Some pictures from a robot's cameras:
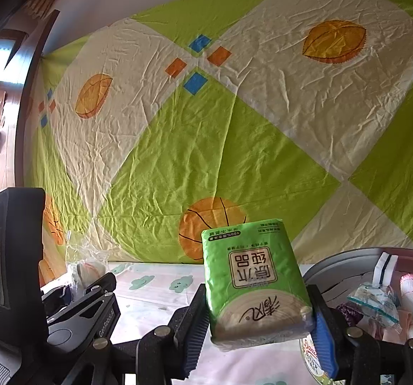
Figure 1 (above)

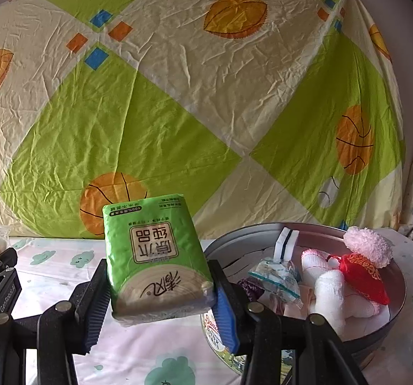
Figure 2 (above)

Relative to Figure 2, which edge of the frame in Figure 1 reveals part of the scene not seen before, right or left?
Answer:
Left
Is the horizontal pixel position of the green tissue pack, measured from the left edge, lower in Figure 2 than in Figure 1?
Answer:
Yes
